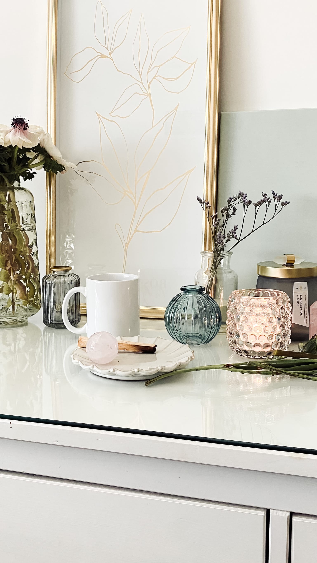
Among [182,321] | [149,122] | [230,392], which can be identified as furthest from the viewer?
[149,122]

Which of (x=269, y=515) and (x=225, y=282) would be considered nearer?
(x=269, y=515)

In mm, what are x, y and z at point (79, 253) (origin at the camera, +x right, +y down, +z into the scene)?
(-182, -66, 1182)

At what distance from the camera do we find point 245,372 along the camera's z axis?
0.73m

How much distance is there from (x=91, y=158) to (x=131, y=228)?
0.19 m

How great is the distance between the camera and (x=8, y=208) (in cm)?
106

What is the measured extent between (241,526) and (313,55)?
890 millimetres

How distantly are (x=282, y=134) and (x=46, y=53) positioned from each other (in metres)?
0.58

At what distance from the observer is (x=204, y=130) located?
3.54 ft

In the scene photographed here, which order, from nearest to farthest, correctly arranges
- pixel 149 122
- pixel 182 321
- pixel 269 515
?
pixel 269 515 → pixel 182 321 → pixel 149 122

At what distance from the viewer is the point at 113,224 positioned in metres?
1.15

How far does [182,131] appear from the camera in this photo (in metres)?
1.09

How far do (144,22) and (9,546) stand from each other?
1010mm

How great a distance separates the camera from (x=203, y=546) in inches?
22.3

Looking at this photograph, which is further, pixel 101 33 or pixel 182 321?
pixel 101 33

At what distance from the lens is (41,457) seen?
615mm

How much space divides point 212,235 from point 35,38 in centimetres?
63

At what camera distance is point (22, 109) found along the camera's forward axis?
122 cm

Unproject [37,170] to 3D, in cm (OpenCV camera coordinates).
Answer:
(-29, -26, 121)

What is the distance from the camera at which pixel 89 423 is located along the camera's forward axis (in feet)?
1.94

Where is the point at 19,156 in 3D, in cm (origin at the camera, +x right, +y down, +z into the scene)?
(-29, -26, 106)

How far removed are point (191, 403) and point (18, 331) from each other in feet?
1.69

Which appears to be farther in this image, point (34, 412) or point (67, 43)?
point (67, 43)
